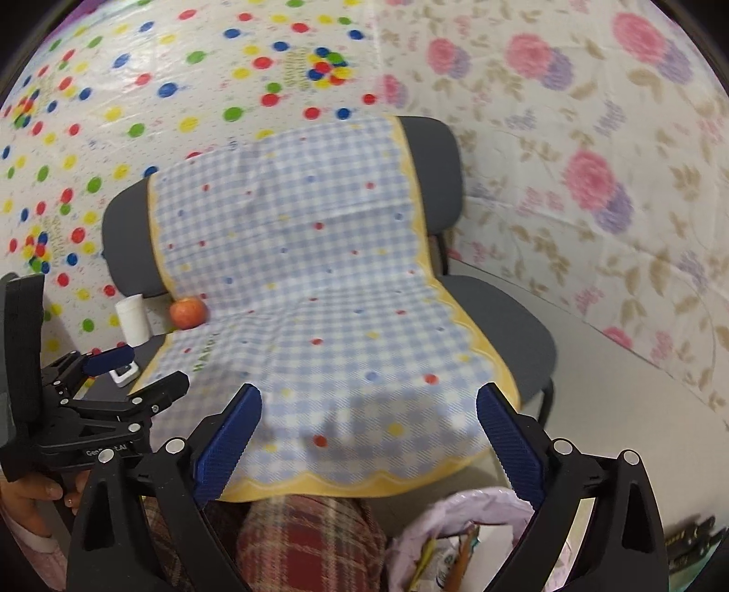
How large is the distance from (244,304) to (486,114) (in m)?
0.69

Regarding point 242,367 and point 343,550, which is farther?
point 242,367

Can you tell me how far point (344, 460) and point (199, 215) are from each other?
20.46 inches

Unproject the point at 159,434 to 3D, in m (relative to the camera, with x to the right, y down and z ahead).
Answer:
(-0.275, 0.164, 0.268)

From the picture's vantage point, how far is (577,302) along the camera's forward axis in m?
0.45

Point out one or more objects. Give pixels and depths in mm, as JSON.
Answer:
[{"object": "pink liner", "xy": [460, 510], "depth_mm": 353}, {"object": "red plaid fabric", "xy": [310, 542], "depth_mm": 193}]

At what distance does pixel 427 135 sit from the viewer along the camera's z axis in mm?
502

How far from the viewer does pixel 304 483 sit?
24.9 cm

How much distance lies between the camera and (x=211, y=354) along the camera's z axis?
0.41 metres

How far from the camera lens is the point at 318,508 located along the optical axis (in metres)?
0.23

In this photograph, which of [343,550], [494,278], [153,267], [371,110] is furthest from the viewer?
[371,110]

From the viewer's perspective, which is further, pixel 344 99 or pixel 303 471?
pixel 344 99

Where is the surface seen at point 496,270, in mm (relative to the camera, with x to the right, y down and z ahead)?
(320, -98, 643)

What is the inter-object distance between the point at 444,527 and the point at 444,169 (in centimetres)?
68.9

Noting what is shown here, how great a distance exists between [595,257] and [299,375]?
543 mm

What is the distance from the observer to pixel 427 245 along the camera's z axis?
57.8 centimetres

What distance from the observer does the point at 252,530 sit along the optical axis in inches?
7.81

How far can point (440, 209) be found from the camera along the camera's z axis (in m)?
0.55
